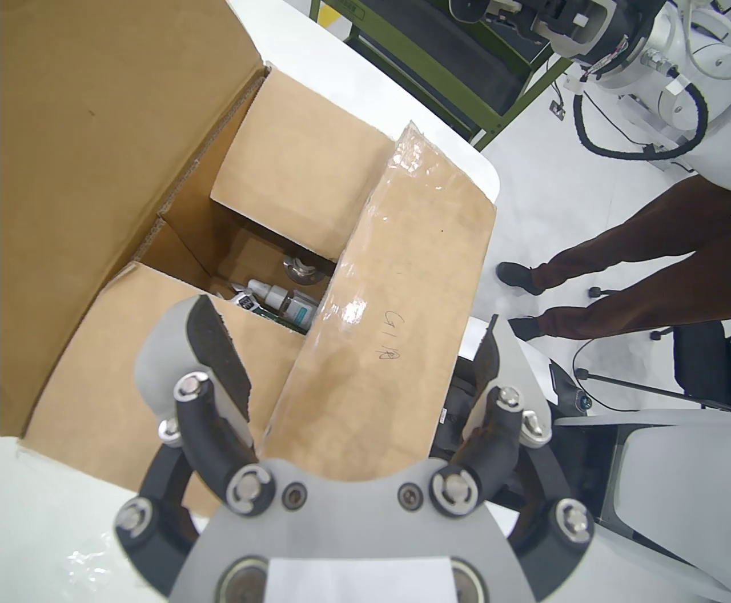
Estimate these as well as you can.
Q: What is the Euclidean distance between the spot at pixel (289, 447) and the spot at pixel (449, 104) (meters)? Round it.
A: The straight-line distance between the spot at pixel (289, 447) and the spot at pixel (449, 104) is 1.38 meters.
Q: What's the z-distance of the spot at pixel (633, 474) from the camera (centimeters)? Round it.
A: From where the picture was taken, the spot at pixel (633, 474) is about 37 centimeters away.
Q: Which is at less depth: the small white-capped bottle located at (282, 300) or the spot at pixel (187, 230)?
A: Of the small white-capped bottle located at (282, 300) and the spot at pixel (187, 230), nearest the camera position is the spot at pixel (187, 230).
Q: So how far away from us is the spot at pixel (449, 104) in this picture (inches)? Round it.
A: Relative to the camera, the spot at pixel (449, 104) sits at a depth of 43 inches.
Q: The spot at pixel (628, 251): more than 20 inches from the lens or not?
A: Yes
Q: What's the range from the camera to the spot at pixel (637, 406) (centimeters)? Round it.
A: In camera coordinates, the spot at pixel (637, 406) has a depth of 138 centimeters.
